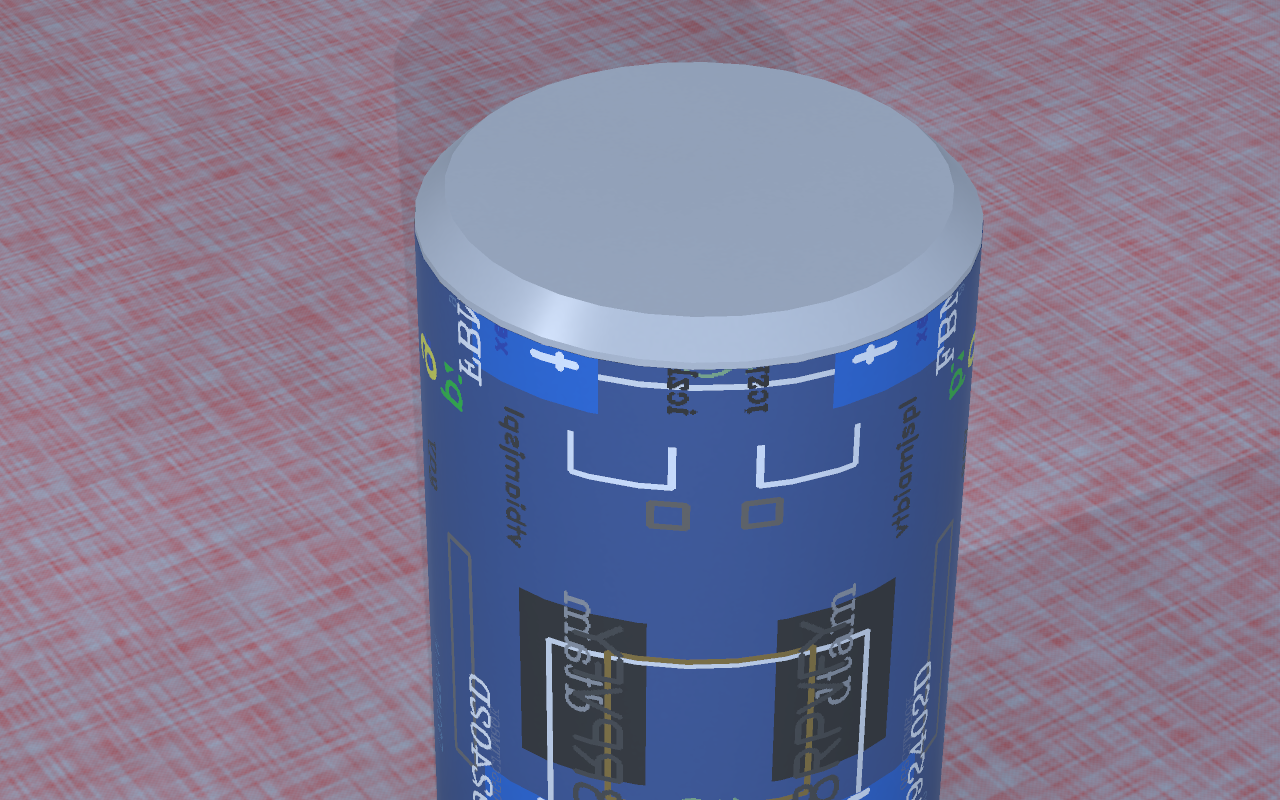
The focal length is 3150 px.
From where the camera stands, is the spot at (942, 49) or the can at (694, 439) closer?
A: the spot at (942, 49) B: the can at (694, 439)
B
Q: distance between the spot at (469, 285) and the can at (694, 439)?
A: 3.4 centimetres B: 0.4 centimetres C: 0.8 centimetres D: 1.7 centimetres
A
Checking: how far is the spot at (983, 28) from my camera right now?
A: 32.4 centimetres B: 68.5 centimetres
B
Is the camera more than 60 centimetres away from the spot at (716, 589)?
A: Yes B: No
B
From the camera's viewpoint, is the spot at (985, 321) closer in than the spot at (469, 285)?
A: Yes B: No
B
